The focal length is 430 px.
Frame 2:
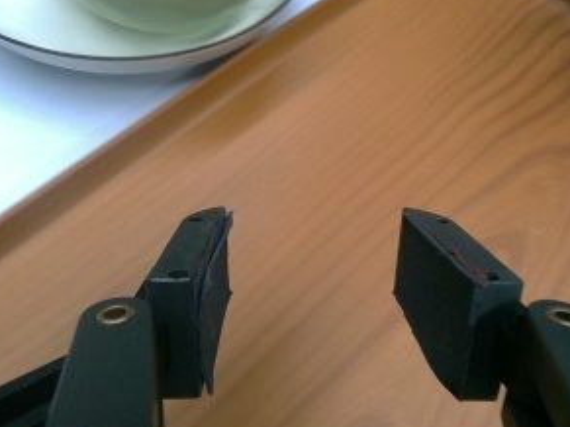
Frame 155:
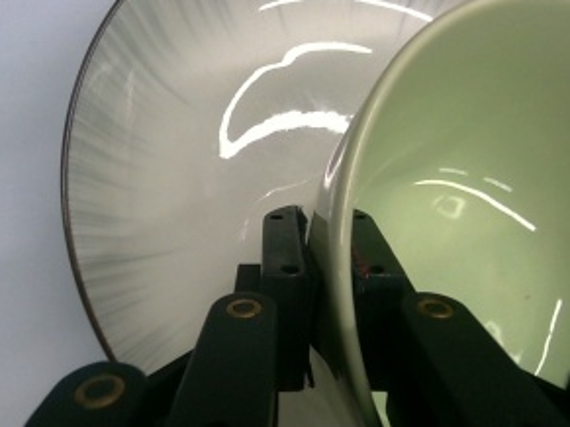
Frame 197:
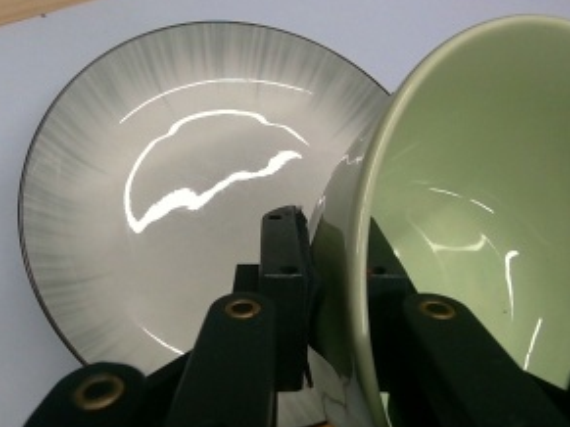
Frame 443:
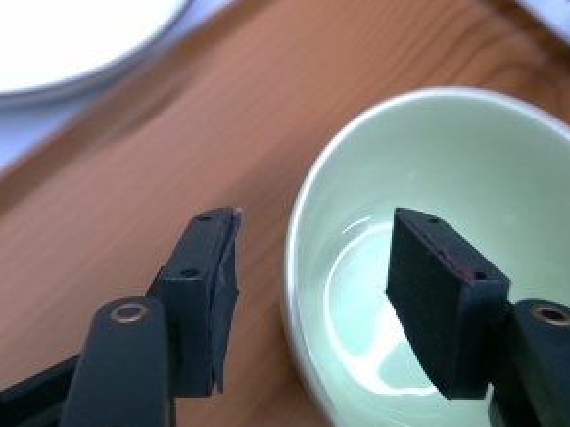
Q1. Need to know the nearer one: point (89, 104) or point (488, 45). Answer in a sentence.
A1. Between point (89, 104) and point (488, 45), the one more in the foreground is point (89, 104).

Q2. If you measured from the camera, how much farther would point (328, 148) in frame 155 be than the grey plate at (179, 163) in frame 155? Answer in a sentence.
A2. The range offset of point (328, 148) in frame 155 beyond the grey plate at (179, 163) in frame 155 is 2.1cm.

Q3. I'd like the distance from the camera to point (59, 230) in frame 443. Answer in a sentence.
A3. Point (59, 230) in frame 443 is at a depth of 15.3cm.

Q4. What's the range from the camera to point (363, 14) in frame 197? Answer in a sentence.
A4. In camera coordinates, point (363, 14) in frame 197 has a depth of 28.1cm.

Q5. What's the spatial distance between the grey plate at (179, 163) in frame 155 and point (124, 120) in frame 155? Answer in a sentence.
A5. The segment joining the grey plate at (179, 163) in frame 155 and point (124, 120) in frame 155 has a length of 2.0cm.

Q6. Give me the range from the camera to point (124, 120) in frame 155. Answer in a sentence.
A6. Point (124, 120) in frame 155 appears at a camera distance of 11.2cm.

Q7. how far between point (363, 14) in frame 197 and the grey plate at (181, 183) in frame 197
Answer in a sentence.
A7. Taking depth into account, point (363, 14) in frame 197 and the grey plate at (181, 183) in frame 197 are 17.5cm apart.

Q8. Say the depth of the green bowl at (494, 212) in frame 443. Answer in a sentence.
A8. The green bowl at (494, 212) in frame 443 is at a depth of 16.7cm.

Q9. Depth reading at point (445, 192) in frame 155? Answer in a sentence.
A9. Point (445, 192) in frame 155 sits 14.5cm from the camera.

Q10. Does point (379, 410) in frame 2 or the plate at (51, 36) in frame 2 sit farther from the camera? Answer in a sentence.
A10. Of point (379, 410) in frame 2 and the plate at (51, 36) in frame 2, the more distant from the viewpoint is the plate at (51, 36) in frame 2.

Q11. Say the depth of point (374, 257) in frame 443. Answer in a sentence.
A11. Measured from the camera, point (374, 257) in frame 443 is 18.0cm away.

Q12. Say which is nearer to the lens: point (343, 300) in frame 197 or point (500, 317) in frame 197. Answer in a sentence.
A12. The nearer to the camera, of point (343, 300) in frame 197 and point (500, 317) in frame 197, is point (343, 300) in frame 197.

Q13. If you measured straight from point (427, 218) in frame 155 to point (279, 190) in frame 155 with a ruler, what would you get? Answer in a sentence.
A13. The 3D distance between point (427, 218) in frame 155 and point (279, 190) in frame 155 comes to 5.1cm.

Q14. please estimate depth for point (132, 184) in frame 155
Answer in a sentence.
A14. Point (132, 184) in frame 155 appears at a camera distance of 11.3cm.

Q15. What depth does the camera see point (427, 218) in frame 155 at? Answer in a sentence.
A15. By my estimate, point (427, 218) in frame 155 is 14.3cm from the camera.

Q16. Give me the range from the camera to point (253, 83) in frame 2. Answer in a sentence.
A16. The scene depth at point (253, 83) in frame 2 is 20.2cm.

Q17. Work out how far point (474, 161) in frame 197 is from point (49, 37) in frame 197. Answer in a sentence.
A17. As the crow flies, point (474, 161) in frame 197 to point (49, 37) in frame 197 is 20.5cm.

